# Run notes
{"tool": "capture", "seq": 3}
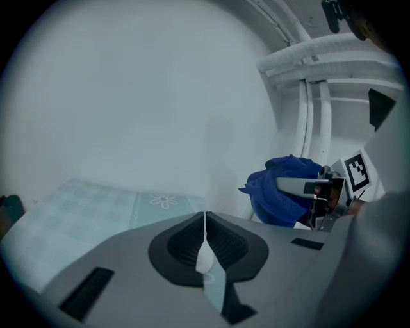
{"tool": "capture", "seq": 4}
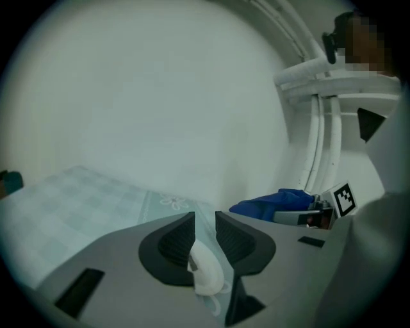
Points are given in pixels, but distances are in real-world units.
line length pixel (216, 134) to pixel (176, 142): 22.3 cm.
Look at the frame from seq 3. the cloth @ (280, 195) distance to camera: 13.7 cm.
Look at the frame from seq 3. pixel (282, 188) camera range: 14.2 cm.
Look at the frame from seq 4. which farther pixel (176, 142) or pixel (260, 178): Pixel (260, 178).
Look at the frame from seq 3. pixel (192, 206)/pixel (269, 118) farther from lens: Pixel (269, 118).
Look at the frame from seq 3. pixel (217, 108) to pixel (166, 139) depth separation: 8.1 cm.
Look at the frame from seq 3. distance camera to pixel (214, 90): 50.3 cm.
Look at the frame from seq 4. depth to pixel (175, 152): 46.4 cm.
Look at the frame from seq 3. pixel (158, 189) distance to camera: 48.1 cm.
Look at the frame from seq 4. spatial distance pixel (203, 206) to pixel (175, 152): 32.7 cm.
